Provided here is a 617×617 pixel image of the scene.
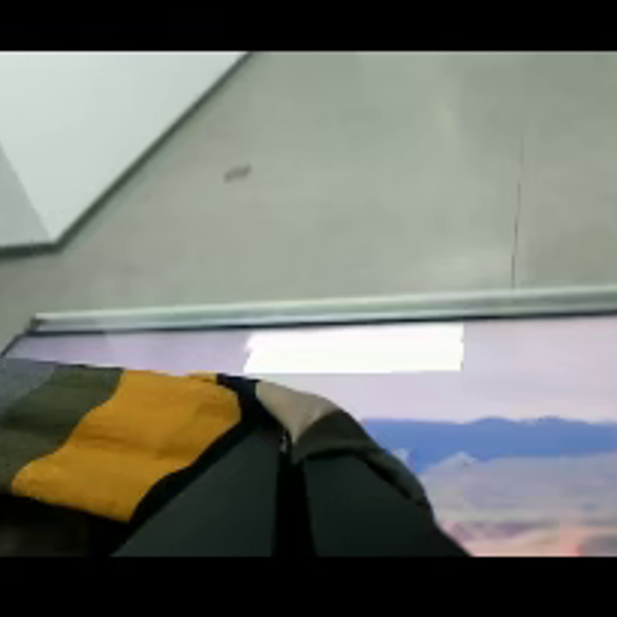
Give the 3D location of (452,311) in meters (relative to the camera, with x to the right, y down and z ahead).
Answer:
(0.148, 0.003, 0.718)

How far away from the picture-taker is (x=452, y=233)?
33.04 inches

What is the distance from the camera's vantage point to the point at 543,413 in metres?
0.583

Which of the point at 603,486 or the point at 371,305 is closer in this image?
the point at 603,486

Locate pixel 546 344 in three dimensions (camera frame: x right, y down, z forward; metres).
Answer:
(0.220, 0.034, 0.652)

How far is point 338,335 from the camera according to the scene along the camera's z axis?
2.392 ft

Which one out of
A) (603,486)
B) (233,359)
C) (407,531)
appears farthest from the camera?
(233,359)

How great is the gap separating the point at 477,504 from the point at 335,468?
0.424 metres

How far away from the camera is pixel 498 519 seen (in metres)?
0.504

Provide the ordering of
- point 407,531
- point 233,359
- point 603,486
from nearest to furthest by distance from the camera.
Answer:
1. point 407,531
2. point 603,486
3. point 233,359

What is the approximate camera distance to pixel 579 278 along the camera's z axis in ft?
2.371

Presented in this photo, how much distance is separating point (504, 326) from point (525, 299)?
0.048 meters

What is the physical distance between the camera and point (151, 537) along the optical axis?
100 mm

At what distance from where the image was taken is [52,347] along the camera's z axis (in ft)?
2.730

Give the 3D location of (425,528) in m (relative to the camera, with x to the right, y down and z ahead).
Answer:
(0.018, 0.034, 0.105)

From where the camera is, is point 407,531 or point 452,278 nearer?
point 407,531

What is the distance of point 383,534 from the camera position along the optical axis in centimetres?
10.3

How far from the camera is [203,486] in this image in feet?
0.388

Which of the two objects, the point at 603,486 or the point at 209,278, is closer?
the point at 603,486

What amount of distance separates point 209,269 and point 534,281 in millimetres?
396

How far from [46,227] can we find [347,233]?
42.6 cm

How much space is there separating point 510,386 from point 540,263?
195mm

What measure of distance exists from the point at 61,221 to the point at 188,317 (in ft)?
1.036
